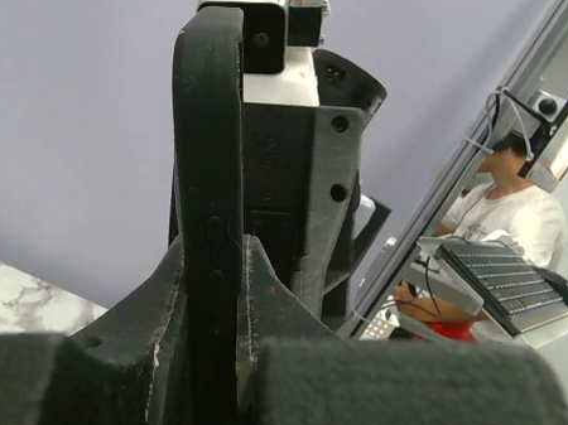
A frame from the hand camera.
<question>The surface at (502, 23) vs the surface at (230, 69): is the first one nearer the camera? Return a boolean.</question>
<answer>false</answer>
<question>What's the length of the vector from the surface at (44, 54) to the surface at (502, 23)?</question>
<answer>657 millimetres</answer>
<question>How far is the surface at (399, 101) from where the picture was taken?</question>
<answer>734 millimetres</answer>
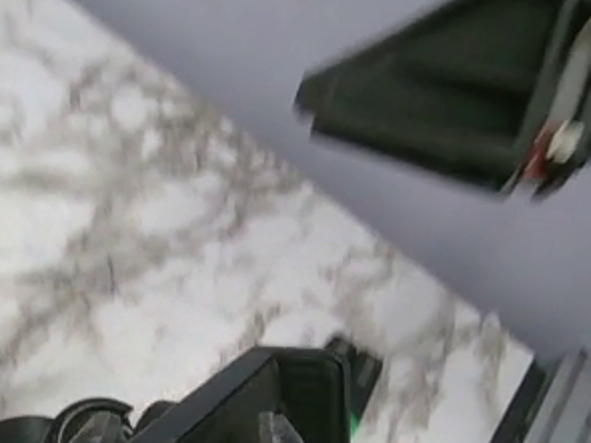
<question>What's the length of the vector from the surface at (393, 263) to the surface at (219, 261)?</question>
<answer>178 millimetres</answer>
<question>How far is the surface at (219, 261) from where the picture was taken?</question>
<answer>660 millimetres</answer>
